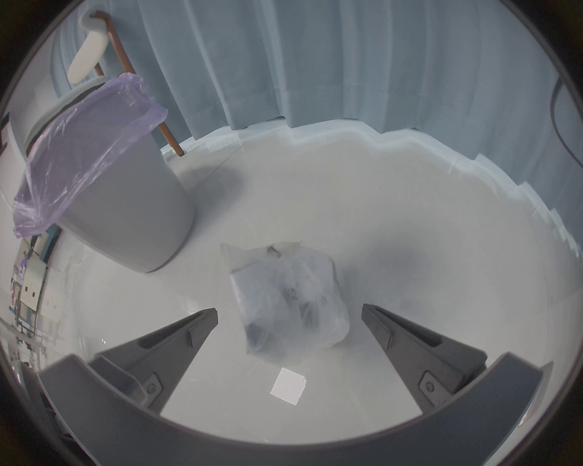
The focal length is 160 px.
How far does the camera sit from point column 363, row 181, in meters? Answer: The camera is separated from point column 363, row 181 by 0.251 m.
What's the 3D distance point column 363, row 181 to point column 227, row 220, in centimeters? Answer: As the crow flies, point column 363, row 181 to point column 227, row 220 is 24.1 cm.
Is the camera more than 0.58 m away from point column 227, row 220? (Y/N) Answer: N
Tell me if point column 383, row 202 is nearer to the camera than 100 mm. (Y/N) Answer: N
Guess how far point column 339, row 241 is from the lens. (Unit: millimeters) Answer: The range from the camera to point column 339, row 241 is 197 mm.
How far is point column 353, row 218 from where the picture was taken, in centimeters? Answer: Relative to the camera, point column 353, row 218 sits at a depth of 21.3 cm.
